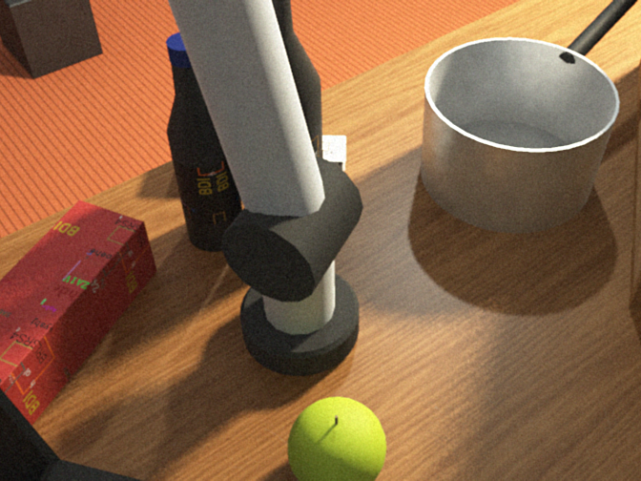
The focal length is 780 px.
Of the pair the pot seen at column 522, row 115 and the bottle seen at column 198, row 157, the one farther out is the pot.
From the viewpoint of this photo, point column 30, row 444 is 61 cm away.
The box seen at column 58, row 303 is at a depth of 67 cm.
